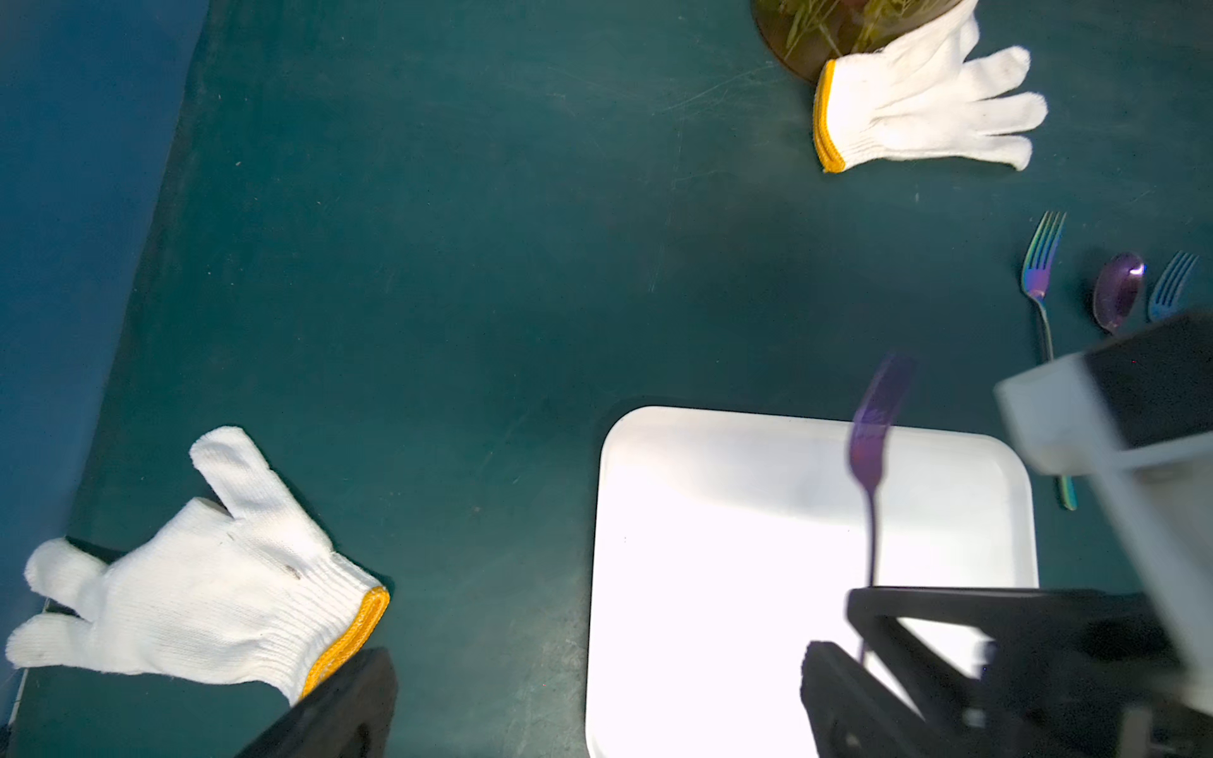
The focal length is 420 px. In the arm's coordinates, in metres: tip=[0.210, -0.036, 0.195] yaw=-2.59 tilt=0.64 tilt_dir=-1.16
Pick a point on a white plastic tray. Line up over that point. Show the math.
White plastic tray: pixel (730, 541)
Spot straight below the gripper: (570, 539)
Offset right in the image ≈ 0.106 m
Offset up in the image ≈ -0.003 m
Image right, in the arm's axes = (cos(yaw), sin(yaw)) = (cos(-2.59), sin(-2.59)) = (-0.852, -0.524)
Image up, in the arm's axes = (-sin(yaw), cos(yaw)) = (0.524, -0.852)
Move = offset right × image right + offset up × image up = 0.106 × (-0.852, -0.524) + (-0.003) × (0.524, -0.852) = (-0.092, -0.053) m
Goal = tip + move = (0.210, -0.036) + (-0.092, -0.053) = (0.118, -0.089) m
Length of the move = √((-0.092)² + (-0.053)²) = 0.106 m
Lined up already (within 0.02 m)? 0.106 ≥ 0.02, so no
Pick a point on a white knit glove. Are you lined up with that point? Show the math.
White knit glove: pixel (234, 601)
Spot straight below the gripper: (570, 539)
Offset right in the image ≈ -0.196 m
Offset up in the image ≈ -0.029 m
Image right, in the arm's axes = (cos(yaw), sin(yaw)) = (cos(-2.59), sin(-2.59)) = (-0.852, -0.524)
Image up, in the arm's axes = (-sin(yaw), cos(yaw)) = (0.524, -0.852)
Move = offset right × image right + offset up × image up = -0.196 × (-0.852, -0.524) + (-0.029) × (0.524, -0.852) = (0.152, 0.127) m
Goal = tip + move = (0.210, -0.036) + (0.152, 0.127) = (0.362, 0.091) m
Length of the move = √(0.152² + 0.127²) = 0.198 m
Lined up (within 0.02 m)? 0.198 ≥ 0.02, so no
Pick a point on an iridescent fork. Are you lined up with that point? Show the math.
Iridescent fork: pixel (1038, 261)
Spot straight below the gripper: (570, 539)
Offset right in the image ≈ 0.362 m
Offset up in the image ≈ 0.190 m
Image right, in the arm's axes = (cos(yaw), sin(yaw)) = (cos(-2.59), sin(-2.59)) = (-0.852, -0.524)
Image up, in the arm's axes = (-sin(yaw), cos(yaw)) = (0.524, -0.852)
Move = offset right × image right + offset up × image up = 0.362 × (-0.852, -0.524) + 0.190 × (0.524, -0.852) = (-0.209, -0.352) m
Goal = tip + move = (0.210, -0.036) + (-0.209, -0.352) = (0.001, -0.388) m
Length of the move = √((-0.209)² + (-0.352)²) = 0.409 m
Lined up (within 0.02 m)? 0.409 ≥ 0.02, so no
